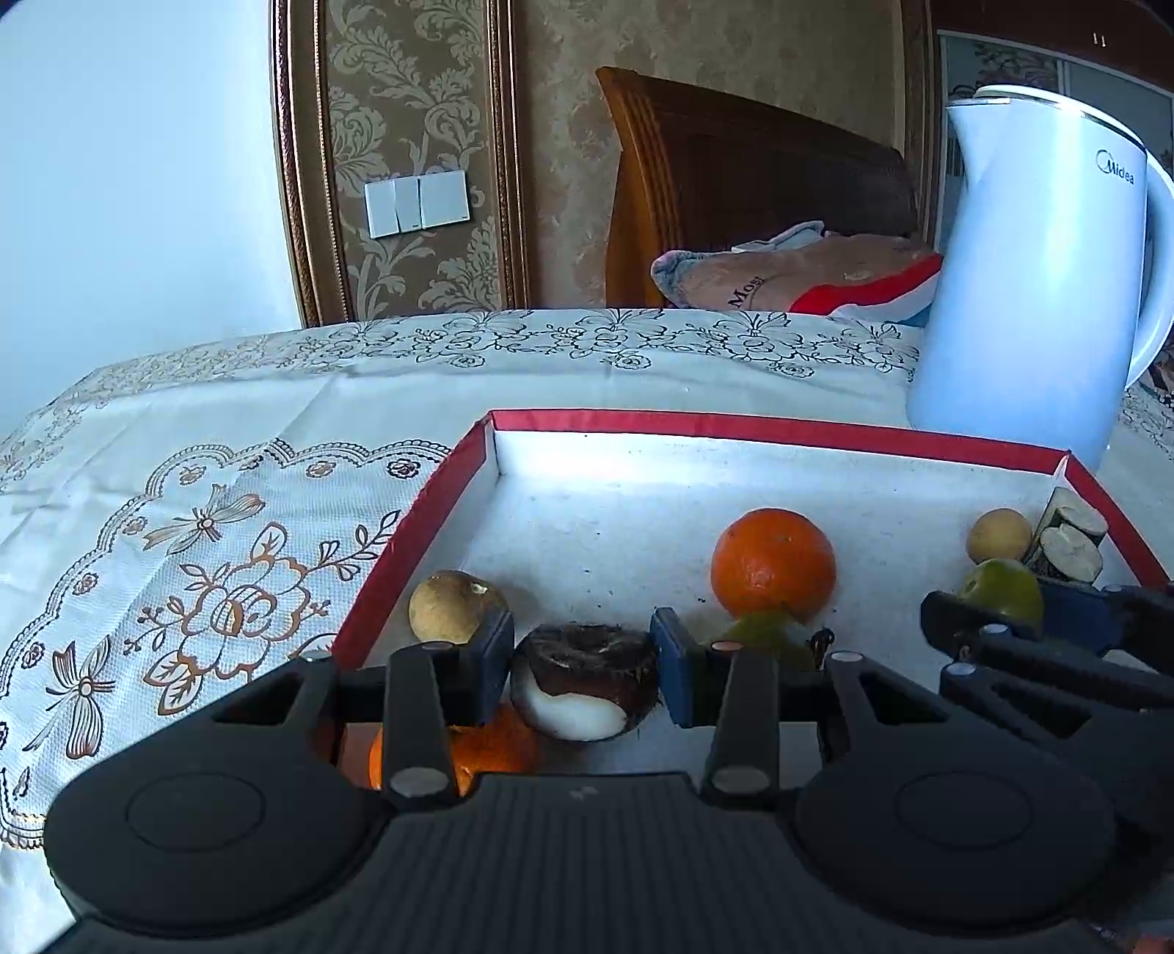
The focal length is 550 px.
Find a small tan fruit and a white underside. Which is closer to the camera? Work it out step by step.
Small tan fruit: at (452, 606), depth ≈ 16.7 cm
White underside: at (580, 717), depth ≈ 12.4 cm
Compare the depths: 12.4 < 16.7
Closer: white underside
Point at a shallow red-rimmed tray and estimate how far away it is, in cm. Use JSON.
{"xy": [734, 425], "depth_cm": 24.4}
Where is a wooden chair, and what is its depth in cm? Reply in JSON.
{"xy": [734, 184], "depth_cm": 111.9}
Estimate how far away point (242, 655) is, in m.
0.18
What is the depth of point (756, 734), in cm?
7.0
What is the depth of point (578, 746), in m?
0.15
